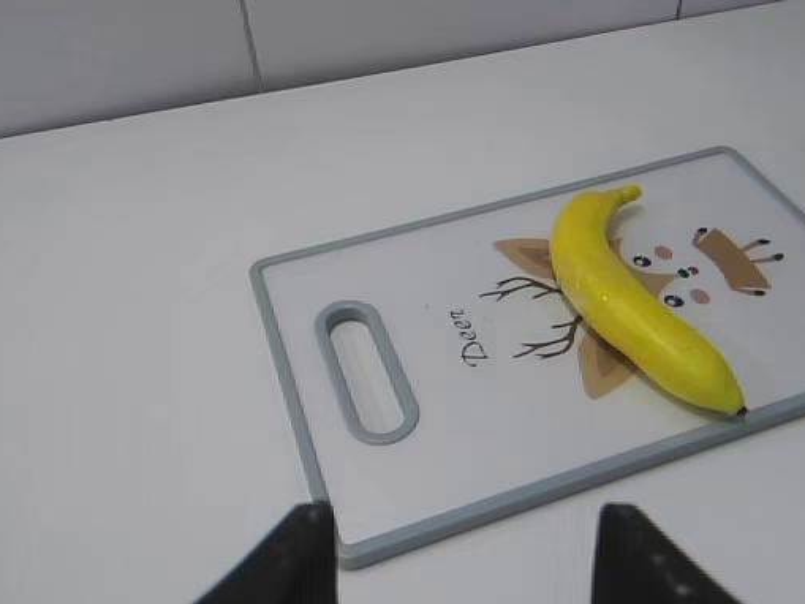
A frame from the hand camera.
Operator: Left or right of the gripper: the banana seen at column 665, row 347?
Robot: Right.
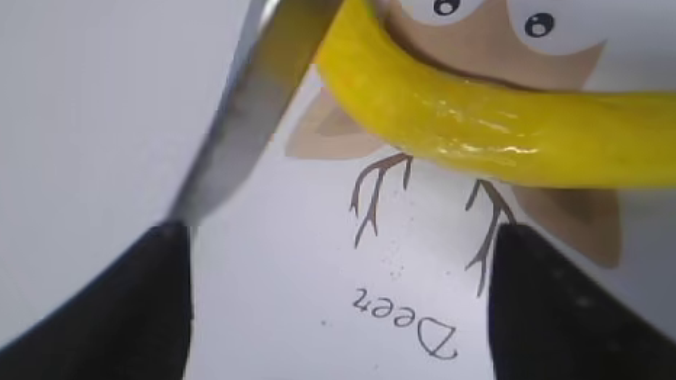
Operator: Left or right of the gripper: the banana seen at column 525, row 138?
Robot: Right.
